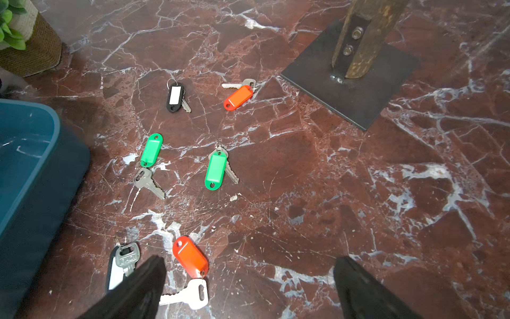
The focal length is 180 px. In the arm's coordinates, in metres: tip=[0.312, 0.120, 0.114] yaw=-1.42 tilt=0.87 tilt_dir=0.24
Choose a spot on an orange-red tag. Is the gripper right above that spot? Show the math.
Orange-red tag: at (243, 93)
Where the gripper would land: (260, 252)
Gap right in the picture ≈ -0.022 m
Gap up in the picture ≈ 0.200 m
Picture right, in the arm's axes = (cos(yaw), sin(yaw)) = (cos(-1.42), sin(-1.42)) = (0.150, -0.989)
Picture up, in the arm's axes = (-sin(yaw), cos(yaw)) = (0.989, 0.150)
Move = gap right × picture right + gap up × picture up = -0.022 × (0.150, -0.989) + 0.200 × (0.989, 0.150) = (0.195, 0.052) m
New position = tip + move = (0.312, 0.120) + (0.195, 0.052) = (0.507, 0.172) m
Distance to move = √(0.195² + 0.052²) = 0.202 m
Lined up (within 0.02 m)? 0.202 ≥ 0.02, so no
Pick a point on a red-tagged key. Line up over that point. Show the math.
Red-tagged key: at (188, 254)
Where the gripper would land: (260, 252)
Gap right in the picture ≈ -0.080 m
Gap up in the picture ≈ -0.001 m
Picture right, in the arm's axes = (cos(yaw), sin(yaw)) = (cos(-1.42), sin(-1.42)) = (0.150, -0.989)
Picture up, in the arm's axes = (-sin(yaw), cos(yaw)) = (0.989, 0.150)
Move = gap right × picture right + gap up × picture up = -0.080 × (0.150, -0.989) + (-0.001) × (0.989, 0.150) = (-0.013, 0.079) m
New position = tip + move = (0.312, 0.120) + (-0.013, 0.079) = (0.299, 0.199) m
Distance to move = √((-0.013)² + 0.079²) = 0.080 m
Already lined up (within 0.02 m)? 0.080 ≥ 0.02, so no
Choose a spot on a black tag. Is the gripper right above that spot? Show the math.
Black tag: at (176, 92)
Where the gripper would land: (260, 252)
Gap right in the picture ≈ -0.126 m
Gap up in the picture ≈ 0.208 m
Picture right, in the arm's axes = (cos(yaw), sin(yaw)) = (cos(-1.42), sin(-1.42)) = (0.150, -0.989)
Picture up, in the arm's axes = (-sin(yaw), cos(yaw)) = (0.989, 0.150)
Move = gap right × picture right + gap up × picture up = -0.126 × (0.150, -0.989) + 0.208 × (0.989, 0.150) = (0.187, 0.156) m
New position = tip + move = (0.312, 0.120) + (0.187, 0.156) = (0.499, 0.276) m
Distance to move = √(0.187² + 0.156²) = 0.244 m
Lined up (within 0.02 m)? 0.244 ≥ 0.02, so no
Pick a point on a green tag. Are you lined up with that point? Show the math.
Green tag: at (153, 146)
Where the gripper would land: (260, 252)
Gap right in the picture ≈ -0.147 m
Gap up in the picture ≈ 0.124 m
Picture right, in the arm's axes = (cos(yaw), sin(yaw)) = (cos(-1.42), sin(-1.42)) = (0.150, -0.989)
Picture up, in the arm's axes = (-sin(yaw), cos(yaw)) = (0.989, 0.150)
Move = gap right × picture right + gap up × picture up = -0.147 × (0.150, -0.989) + 0.124 × (0.989, 0.150) = (0.101, 0.164) m
New position = tip + move = (0.312, 0.120) + (0.101, 0.164) = (0.413, 0.284) m
Distance to move = √(0.101² + 0.164²) = 0.193 m
Lined up (within 0.02 m)? 0.193 ≥ 0.02, so no
